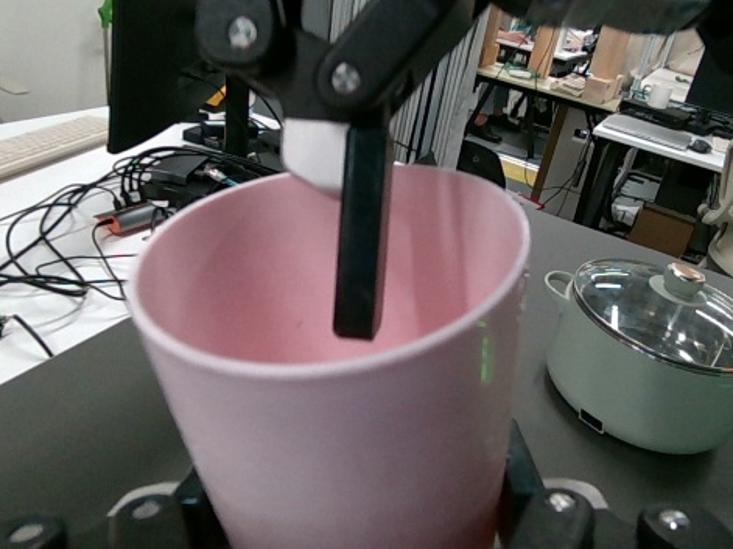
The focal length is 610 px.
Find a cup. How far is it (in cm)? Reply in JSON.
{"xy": [349, 456], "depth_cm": 8.7}
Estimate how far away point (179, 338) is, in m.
0.113
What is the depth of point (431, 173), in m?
0.133
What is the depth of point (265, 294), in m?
0.138
